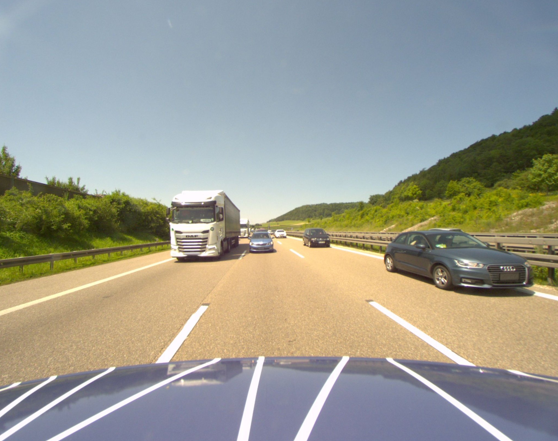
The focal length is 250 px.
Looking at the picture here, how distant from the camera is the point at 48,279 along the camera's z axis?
877 cm

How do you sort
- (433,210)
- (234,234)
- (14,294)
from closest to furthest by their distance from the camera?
(14,294) < (234,234) < (433,210)

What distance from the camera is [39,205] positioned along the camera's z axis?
530 inches

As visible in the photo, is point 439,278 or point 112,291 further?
point 112,291

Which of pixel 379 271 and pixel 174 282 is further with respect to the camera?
pixel 379 271

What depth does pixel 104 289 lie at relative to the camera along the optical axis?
700 centimetres

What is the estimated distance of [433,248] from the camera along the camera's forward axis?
26.7 feet

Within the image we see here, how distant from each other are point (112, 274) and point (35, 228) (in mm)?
8178

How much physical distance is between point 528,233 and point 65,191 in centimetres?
4659

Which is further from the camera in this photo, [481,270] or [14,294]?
[14,294]

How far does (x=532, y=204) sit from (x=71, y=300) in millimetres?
49456

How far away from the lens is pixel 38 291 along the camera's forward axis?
6973 mm

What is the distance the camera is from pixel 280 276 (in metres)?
8.90

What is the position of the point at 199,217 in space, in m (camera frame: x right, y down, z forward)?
(-4.79, -0.17, 14.58)

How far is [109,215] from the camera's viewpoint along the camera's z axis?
67.8 feet

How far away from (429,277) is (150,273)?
31.8 ft

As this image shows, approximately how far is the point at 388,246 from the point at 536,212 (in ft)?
122

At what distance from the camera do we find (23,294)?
21.6ft

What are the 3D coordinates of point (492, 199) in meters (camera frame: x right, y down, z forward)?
(31.75, -3.04, 39.92)

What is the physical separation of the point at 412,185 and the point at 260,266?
230 feet

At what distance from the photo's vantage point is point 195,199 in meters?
12.5

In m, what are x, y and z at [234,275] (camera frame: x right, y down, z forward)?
(-1.72, 2.08, 9.19)

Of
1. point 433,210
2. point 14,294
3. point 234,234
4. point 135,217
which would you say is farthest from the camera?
point 433,210
